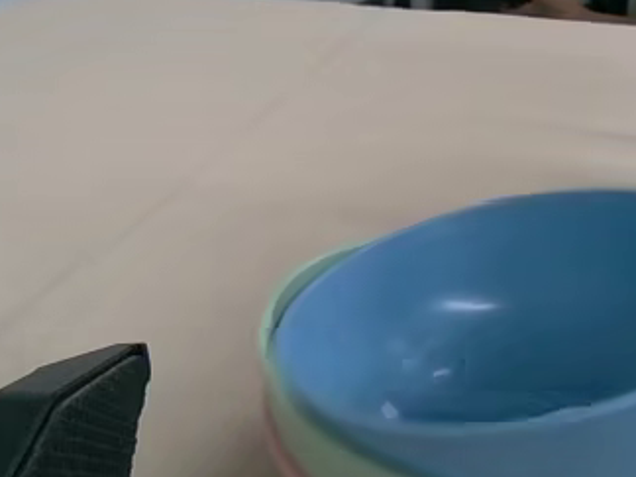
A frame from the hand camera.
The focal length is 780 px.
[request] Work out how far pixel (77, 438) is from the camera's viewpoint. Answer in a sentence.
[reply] Relative to the camera, pixel (77, 438) sits at a depth of 0.076 m.
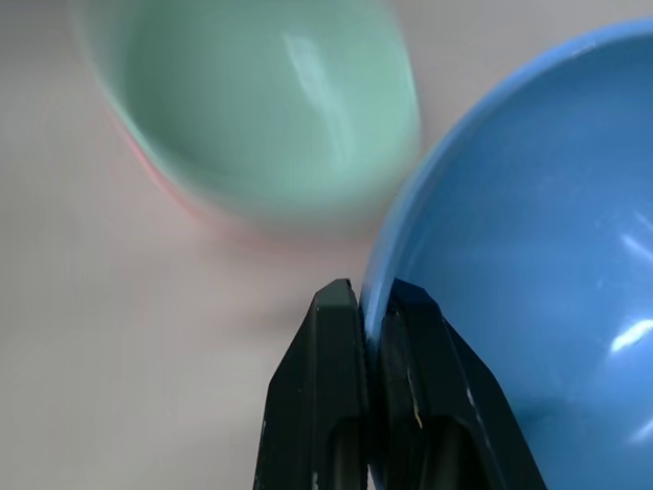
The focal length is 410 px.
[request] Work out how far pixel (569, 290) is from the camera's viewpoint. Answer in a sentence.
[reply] Relative to the camera, pixel (569, 290) sits at a depth of 0.129 m.
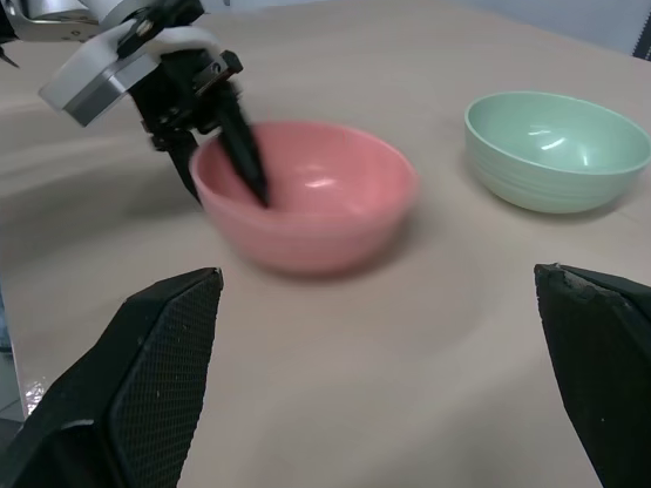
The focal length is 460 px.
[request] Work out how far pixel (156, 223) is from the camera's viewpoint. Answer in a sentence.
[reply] Relative to the camera, pixel (156, 223) sits at a depth of 0.317 m.
